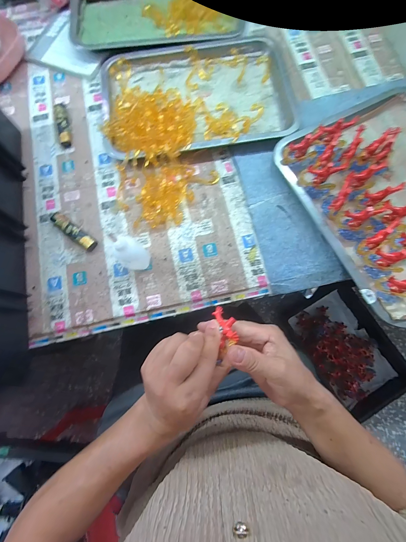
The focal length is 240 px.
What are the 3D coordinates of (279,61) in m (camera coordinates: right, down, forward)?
(0.131, -0.359, 0.407)

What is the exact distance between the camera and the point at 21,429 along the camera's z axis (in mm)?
908

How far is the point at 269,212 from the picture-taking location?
35.7 centimetres

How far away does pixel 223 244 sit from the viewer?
1.147ft

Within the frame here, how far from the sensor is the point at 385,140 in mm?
333

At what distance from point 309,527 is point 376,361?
936 mm

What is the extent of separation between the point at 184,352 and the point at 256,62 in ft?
1.632

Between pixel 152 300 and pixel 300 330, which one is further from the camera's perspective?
pixel 300 330

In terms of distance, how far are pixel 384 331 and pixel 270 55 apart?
1034 millimetres

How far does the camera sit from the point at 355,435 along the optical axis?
274 mm

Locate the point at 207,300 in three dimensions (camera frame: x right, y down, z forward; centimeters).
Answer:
(0.6, 4.1, 33.5)

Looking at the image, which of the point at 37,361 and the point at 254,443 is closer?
the point at 254,443

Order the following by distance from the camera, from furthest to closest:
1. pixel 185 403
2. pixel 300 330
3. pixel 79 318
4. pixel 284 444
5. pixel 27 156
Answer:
pixel 300 330
pixel 27 156
pixel 79 318
pixel 284 444
pixel 185 403

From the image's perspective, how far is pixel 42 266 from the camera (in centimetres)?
34.2

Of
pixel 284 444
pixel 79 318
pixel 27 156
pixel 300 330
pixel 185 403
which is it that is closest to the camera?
pixel 185 403

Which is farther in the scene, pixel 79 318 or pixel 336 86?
pixel 336 86

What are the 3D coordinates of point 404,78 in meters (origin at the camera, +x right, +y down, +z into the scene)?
(0.344, -0.327, 0.405)

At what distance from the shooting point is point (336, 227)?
0.345 meters

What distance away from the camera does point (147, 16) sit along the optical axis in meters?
0.451

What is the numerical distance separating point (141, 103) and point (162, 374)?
1.204 feet

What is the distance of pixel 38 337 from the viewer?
1.068 feet

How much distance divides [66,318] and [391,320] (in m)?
0.425

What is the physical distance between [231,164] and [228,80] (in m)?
0.170
